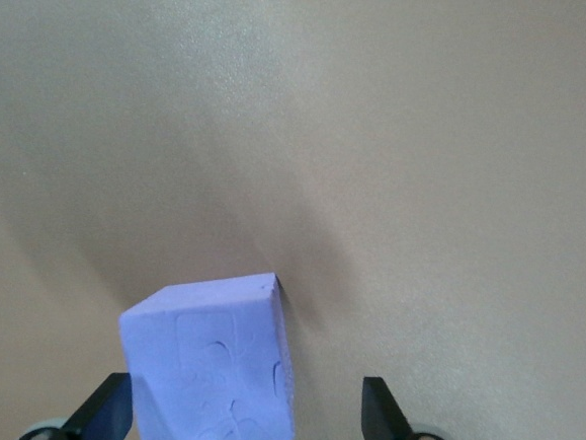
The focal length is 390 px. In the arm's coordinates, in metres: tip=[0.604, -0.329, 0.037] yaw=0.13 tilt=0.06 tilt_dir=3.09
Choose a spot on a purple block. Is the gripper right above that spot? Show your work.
Purple block: at (211, 369)
Going straight down, the gripper lands at: (247, 396)
Gap right in the picture ≈ -0.008 m
Gap up in the picture ≈ 0.022 m
Picture right, in the arm's axes = (cos(yaw), sin(yaw)) = (cos(0.13), sin(0.13)) = (0.992, 0.130)
Picture up, in the arm's axes = (-sin(yaw), cos(yaw)) = (-0.130, 0.992)
Move = gap right * picture right + gap up * picture up = -0.008 * (0.992, 0.130) + 0.022 * (-0.130, 0.992) = (-0.011, 0.021) m
New position = tip + move = (0.604, -0.329) + (-0.011, 0.021) = (0.593, -0.308) m
Distance to move = sqrt((-0.011)^2 + 0.021^2) = 0.024 m
Lined up (within 0.02 m)? 0.024 >= 0.02, so no
